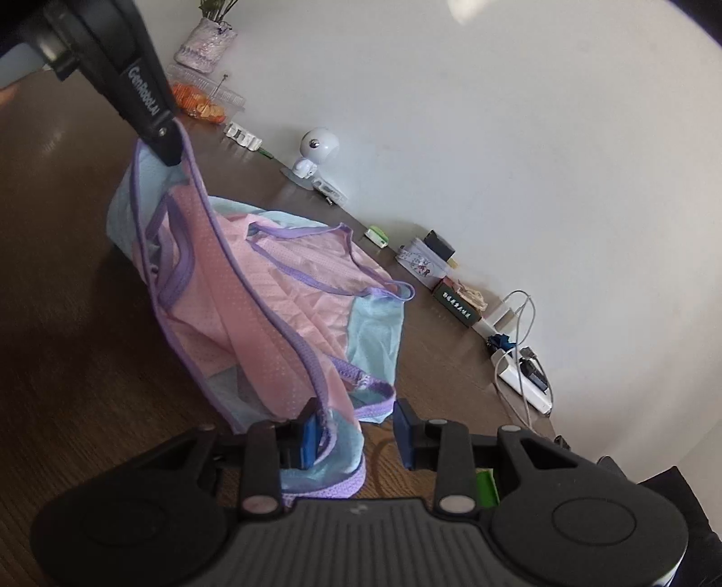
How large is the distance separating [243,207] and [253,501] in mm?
354

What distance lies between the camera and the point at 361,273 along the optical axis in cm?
43.5

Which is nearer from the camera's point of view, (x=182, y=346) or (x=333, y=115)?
(x=182, y=346)

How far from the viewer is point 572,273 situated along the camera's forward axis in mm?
663

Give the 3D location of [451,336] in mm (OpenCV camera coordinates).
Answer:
(151, 15, 539)

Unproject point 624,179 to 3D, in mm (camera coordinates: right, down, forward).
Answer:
(625, -348, 549)

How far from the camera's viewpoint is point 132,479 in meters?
0.054

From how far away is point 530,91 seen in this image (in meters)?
0.549

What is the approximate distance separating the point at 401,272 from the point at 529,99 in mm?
515

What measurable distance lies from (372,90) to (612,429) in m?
1.106

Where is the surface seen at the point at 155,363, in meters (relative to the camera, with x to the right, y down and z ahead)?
(-0.106, 0.019, 0.151)

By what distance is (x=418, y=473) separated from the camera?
8.79 inches

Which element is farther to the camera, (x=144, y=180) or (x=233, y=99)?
(x=233, y=99)

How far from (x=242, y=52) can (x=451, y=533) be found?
1.051m

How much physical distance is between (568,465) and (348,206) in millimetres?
749

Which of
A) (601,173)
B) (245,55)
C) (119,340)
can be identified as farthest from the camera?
(245,55)

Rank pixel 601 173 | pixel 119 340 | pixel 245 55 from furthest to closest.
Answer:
pixel 245 55, pixel 601 173, pixel 119 340

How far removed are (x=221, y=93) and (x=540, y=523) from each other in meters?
0.865

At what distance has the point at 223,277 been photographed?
0.151 meters

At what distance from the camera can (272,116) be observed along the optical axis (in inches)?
27.72

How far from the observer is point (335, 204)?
0.715 meters

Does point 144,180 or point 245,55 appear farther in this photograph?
point 245,55

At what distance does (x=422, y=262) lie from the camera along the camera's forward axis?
0.669m
